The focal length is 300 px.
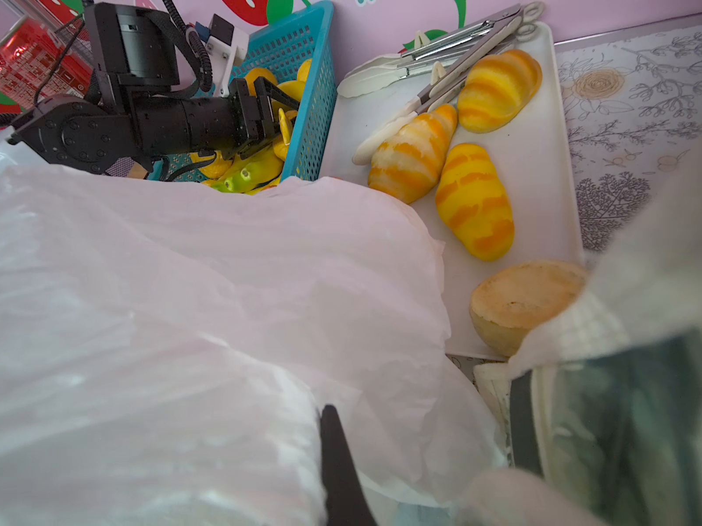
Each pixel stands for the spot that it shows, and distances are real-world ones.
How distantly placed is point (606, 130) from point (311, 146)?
0.299 metres

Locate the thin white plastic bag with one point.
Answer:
(134, 318)

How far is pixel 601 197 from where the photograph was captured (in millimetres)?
282

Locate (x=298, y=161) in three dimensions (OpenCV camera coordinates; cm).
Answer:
(-5.9, -10.3, 31.4)

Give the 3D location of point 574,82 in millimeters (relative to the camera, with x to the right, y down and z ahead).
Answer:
(234, -180, 335)

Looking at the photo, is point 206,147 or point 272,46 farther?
point 272,46

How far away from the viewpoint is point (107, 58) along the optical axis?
0.232 meters

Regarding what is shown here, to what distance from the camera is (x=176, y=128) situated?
28.7 centimetres

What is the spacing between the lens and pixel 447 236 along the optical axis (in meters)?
0.313

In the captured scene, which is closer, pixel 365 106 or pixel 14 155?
pixel 14 155

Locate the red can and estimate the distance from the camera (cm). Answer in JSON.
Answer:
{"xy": [19, 60], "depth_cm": 31.1}

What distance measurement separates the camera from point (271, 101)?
0.346 meters

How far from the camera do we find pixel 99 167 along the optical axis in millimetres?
244

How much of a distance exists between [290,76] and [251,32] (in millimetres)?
92

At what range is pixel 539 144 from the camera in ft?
1.033

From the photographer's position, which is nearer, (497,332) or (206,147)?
(497,332)

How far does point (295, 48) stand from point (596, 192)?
0.430 m

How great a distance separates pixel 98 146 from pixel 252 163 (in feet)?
0.585

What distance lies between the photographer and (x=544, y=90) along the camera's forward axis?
1.103ft
